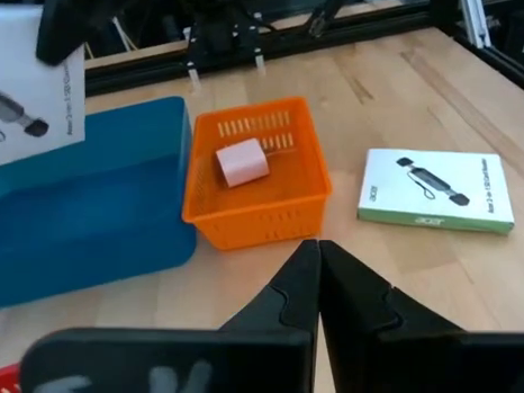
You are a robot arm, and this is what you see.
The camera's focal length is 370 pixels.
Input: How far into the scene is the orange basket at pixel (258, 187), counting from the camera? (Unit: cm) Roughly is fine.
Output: It's roughly 36 centimeters from the lens.
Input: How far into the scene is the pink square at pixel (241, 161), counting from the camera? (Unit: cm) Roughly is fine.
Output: It's roughly 35 centimeters from the lens.
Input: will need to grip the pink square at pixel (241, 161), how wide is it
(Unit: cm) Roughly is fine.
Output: 4 centimeters or so.
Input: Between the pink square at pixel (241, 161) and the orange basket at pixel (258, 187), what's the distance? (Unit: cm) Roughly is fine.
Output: Around 3 centimeters.
